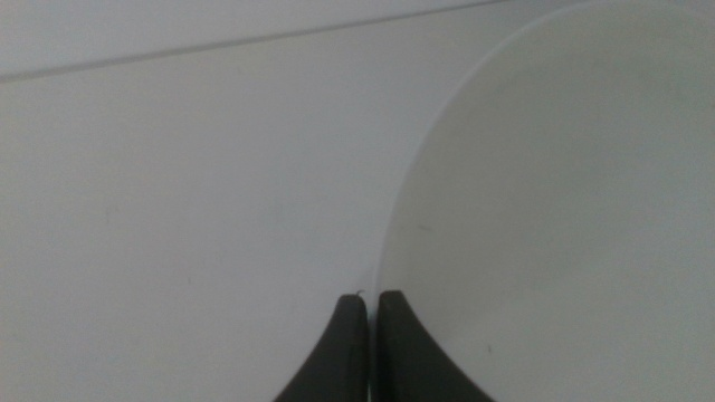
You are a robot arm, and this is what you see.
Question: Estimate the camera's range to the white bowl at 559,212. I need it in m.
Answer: roughly 0.164m

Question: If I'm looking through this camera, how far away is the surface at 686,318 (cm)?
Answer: roughly 16.9cm

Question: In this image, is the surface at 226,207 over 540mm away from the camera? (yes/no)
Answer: no

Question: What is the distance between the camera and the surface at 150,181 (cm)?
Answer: roughly 36.8cm

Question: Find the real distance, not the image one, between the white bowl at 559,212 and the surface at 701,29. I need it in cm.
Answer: roughly 7.1cm

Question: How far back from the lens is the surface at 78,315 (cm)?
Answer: roughly 34.0cm

